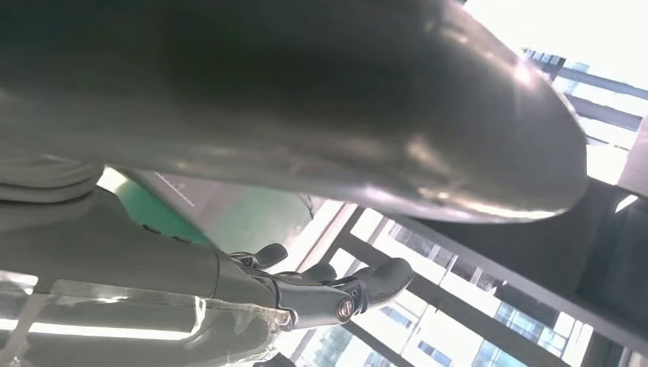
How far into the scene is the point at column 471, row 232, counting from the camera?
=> 341 mm
